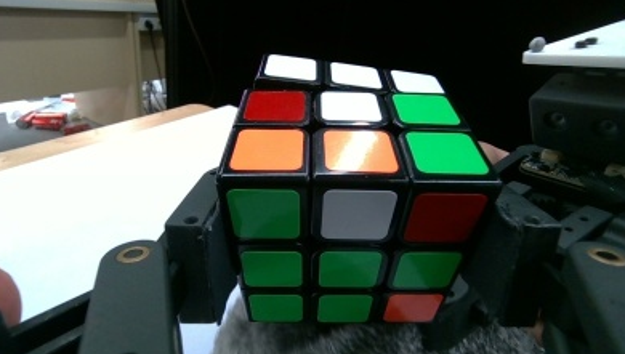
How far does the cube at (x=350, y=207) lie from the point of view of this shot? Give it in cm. 8.1
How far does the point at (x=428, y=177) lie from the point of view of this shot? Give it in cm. 7.6
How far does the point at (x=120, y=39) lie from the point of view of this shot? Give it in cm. 153.4
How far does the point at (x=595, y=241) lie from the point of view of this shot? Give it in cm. 13.0
